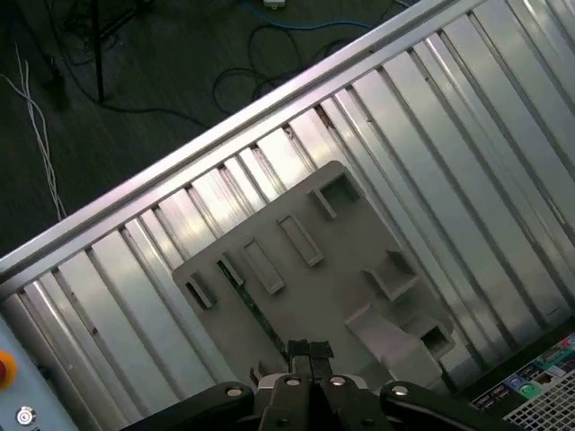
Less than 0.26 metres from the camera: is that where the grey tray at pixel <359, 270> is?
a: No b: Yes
a
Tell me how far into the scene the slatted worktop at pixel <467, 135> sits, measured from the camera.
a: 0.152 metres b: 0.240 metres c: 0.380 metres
c
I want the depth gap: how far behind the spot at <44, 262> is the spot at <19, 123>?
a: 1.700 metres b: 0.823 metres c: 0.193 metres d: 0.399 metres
b
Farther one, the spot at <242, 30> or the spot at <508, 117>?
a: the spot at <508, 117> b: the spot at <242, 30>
b
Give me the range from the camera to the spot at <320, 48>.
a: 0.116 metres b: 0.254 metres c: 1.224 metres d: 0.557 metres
c
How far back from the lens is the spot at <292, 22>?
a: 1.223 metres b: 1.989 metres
a
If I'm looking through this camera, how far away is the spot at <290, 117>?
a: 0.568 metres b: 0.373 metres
b
